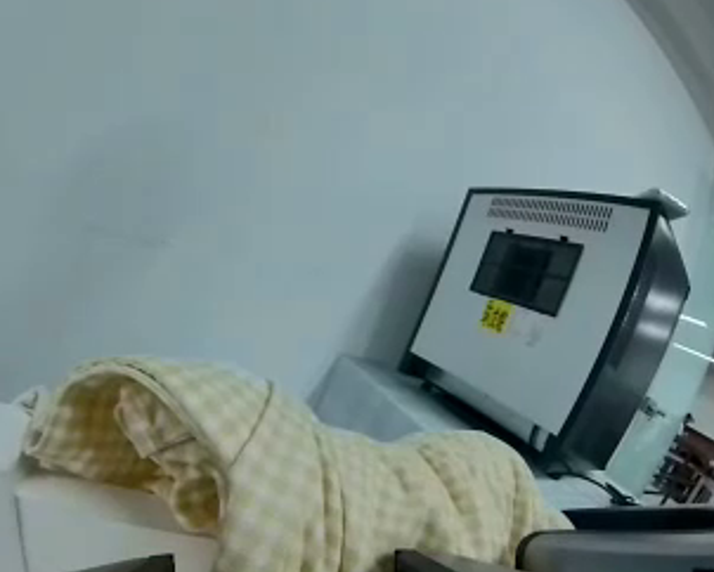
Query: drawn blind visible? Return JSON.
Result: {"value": false}
